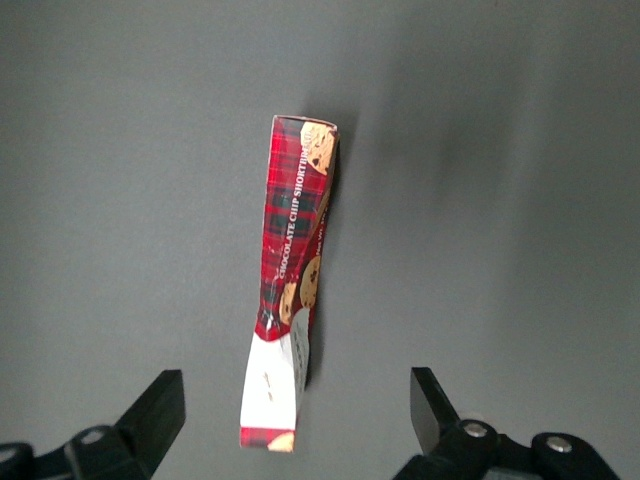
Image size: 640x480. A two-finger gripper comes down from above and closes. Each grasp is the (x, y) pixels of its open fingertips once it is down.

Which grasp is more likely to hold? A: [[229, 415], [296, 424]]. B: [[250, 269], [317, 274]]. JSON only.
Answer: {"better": "B", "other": "off_balance"}

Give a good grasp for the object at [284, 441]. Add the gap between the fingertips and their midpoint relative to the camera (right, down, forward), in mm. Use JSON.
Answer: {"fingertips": [[248, 285], [310, 293]], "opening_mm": 45, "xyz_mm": [-31, 32, 276]}

